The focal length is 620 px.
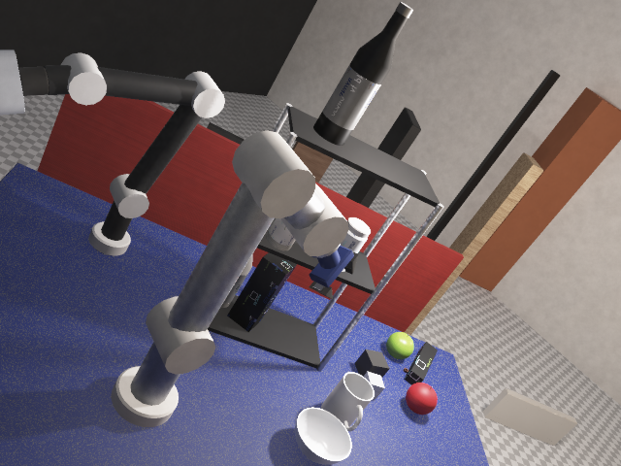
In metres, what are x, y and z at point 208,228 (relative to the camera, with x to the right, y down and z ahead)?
(-0.350, -0.015, 2.118)

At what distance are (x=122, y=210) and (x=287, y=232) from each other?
39.8cm

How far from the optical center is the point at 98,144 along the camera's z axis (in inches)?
76.97

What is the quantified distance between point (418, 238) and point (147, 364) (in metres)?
0.628

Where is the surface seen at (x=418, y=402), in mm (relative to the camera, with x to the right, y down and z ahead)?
(277, 433, 1587)

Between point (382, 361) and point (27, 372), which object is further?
point (382, 361)

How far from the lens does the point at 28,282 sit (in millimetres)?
1304

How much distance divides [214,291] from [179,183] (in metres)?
1.062

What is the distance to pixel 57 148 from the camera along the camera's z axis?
6.428ft

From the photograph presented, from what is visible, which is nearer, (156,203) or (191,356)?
(191,356)

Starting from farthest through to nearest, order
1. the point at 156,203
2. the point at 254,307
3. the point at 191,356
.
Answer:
the point at 156,203 > the point at 254,307 > the point at 191,356

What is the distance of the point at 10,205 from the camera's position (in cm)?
146.7

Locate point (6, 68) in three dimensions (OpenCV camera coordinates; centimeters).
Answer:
(-56.0, -30.3, 114.2)

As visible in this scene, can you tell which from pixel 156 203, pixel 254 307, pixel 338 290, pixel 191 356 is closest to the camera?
pixel 191 356

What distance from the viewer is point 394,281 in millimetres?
2243

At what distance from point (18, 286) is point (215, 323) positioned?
1.449 ft

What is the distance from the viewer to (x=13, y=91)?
1150 mm

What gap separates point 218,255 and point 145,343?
439 millimetres

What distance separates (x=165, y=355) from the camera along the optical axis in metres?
1.067

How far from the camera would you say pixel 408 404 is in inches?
63.30

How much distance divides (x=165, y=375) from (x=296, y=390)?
0.421 meters

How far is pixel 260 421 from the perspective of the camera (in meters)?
1.324
